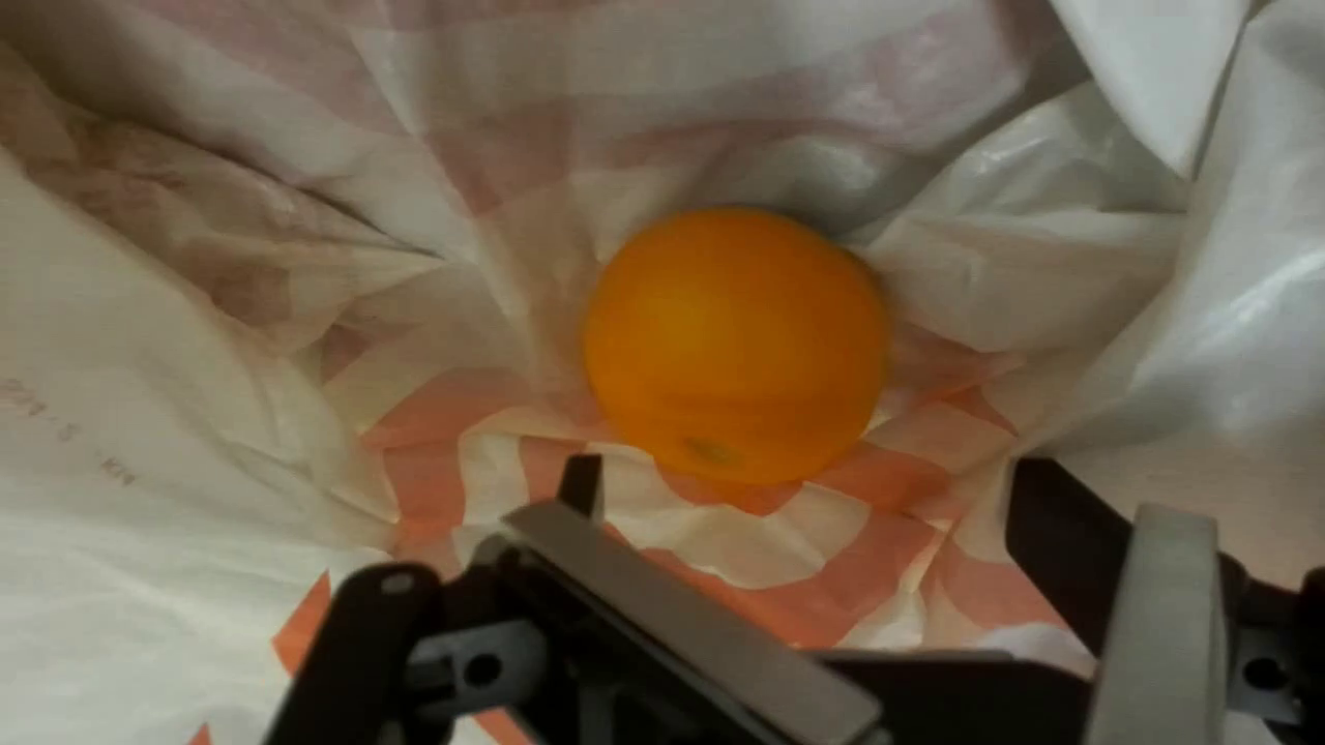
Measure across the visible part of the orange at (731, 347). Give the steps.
Actual span ≈ 8.1 cm
Edge pixels: (597, 283), (872, 414)
Span in pixels = sqrt((872 - 597)^2 + (414 - 283)^2) = 305 px
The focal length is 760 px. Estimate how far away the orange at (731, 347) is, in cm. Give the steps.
Depth = focal length * actual span / span in pixels = 760 * 8.1 / 305 = 20.2 cm
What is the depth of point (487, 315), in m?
0.238
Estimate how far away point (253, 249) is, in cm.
20.2
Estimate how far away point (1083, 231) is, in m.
0.160
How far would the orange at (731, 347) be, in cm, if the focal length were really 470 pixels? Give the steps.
Depth = focal length * actual span / span in pixels = 470 * 8.1 / 305 = 12.5 cm
